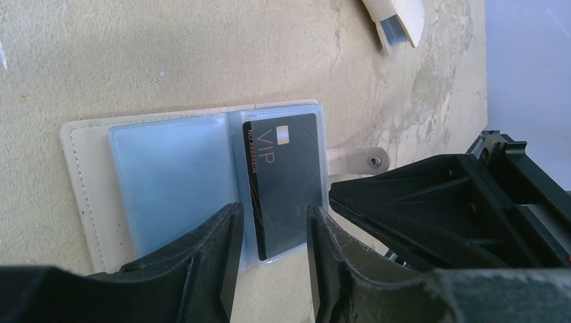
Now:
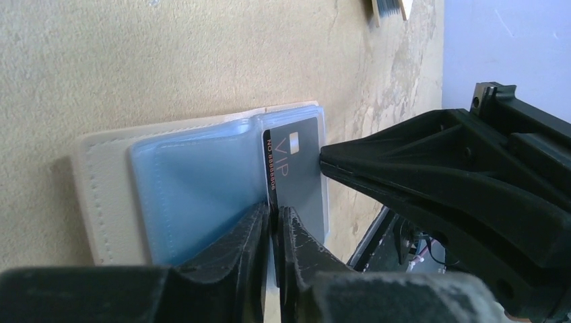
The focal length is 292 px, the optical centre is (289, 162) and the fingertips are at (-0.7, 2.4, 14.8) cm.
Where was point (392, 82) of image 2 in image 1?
[414, 102]
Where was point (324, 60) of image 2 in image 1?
[327, 96]
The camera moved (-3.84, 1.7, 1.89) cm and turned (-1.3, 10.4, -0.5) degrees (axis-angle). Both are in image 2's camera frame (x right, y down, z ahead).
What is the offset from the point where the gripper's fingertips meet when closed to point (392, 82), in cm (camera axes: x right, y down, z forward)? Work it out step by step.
In image 1: (414, 102)
Lens distortion: small
Corrected for the turn = (414, 102) rotated by (1.3, -10.4, 0.5) degrees = (356, 100)
Shift in x = 356 - 392 = -36 px
Pixels from centre = 356 - 289 = 67 px
Depth = (focal length * move right - pixels from centre * move ahead) / shift = (292 * (-3.84) - 67 * 1.89) / (-36) = (-1121.28 - 126.63) / (-36) = -1247.91 / (-36) = 34.7 cm
Right of the camera ≈ 12.4 cm
Down from the camera ≈ -9.6 cm
From the fingertips = (right, down, depth) - fingertips = (12.4, -9.6, 34.7) - (-0.7, 2.4, 14.8) = (13.1, -12.0, 19.9) cm
Is that point where the fingertips would close? no
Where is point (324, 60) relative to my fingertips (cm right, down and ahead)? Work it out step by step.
In image 1: (327, 96)
Lens distortion: small
Corrected for the turn = (327, 96) rotated by (1.3, -10.4, 0.5) degrees = (274, 90)
Shift in x = 274 - 324 = -50 px
Pixels from centre = 274 - 289 = -15 px
Depth = (focal length * move right - pixels from centre * move ahead) / shift = (292 * (-3.84) - (-15) * 1.89) / (-50) = (-1121.28 - (-28.35)) / (-50) = -1092.93 / (-50) = 21.9 cm
Right of the camera = (x - centre x) * depth / focal length = (324 - 289) * 21.9 / 292 = 2.6 cm
Down from the camera = (y - centre y) * depth / focal length = (60 - 162) * 21.9 / 292 = -7.6 cm
From the fingertips = (right, down, depth) - fingertips = (2.6, -7.6, 21.9) - (-0.7, 2.4, 14.8) = (3.3, -10.0, 7.1) cm
Is that point where the fingertips would close? no
